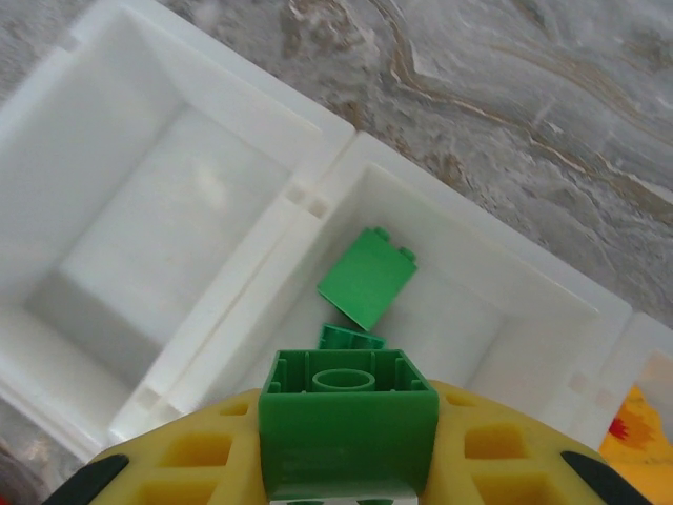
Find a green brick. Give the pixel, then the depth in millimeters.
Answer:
[348, 422], 68 millimeters

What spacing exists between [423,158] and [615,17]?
0.157 metres

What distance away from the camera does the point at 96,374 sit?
0.675 feet

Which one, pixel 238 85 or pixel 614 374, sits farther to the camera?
pixel 238 85

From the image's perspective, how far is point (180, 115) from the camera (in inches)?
9.34

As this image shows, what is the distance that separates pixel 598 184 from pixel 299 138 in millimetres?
181

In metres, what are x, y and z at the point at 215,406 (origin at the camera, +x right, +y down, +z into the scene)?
(-0.024, 0.031, 0.081)

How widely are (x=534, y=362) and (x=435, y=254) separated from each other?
6.2 cm

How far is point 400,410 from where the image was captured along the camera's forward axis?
0.225ft

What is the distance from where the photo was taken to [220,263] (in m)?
0.226

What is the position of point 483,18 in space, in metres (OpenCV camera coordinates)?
(0.091, -0.147, 0.255)

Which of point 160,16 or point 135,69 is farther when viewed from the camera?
point 135,69

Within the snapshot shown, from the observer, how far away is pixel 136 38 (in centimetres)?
17.8

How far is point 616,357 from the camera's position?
14.3 centimetres

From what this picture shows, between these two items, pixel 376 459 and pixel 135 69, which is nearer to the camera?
pixel 376 459

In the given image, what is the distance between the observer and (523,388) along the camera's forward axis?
0.163m

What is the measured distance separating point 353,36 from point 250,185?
11.4 centimetres

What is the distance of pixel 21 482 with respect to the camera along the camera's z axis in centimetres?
20.8
